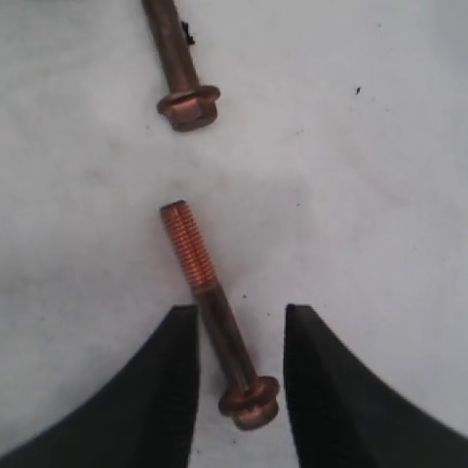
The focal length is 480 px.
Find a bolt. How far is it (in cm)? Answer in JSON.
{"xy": [250, 399], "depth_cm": 14.0}
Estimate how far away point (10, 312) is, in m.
0.125
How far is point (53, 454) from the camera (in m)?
0.061
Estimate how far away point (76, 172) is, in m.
0.135
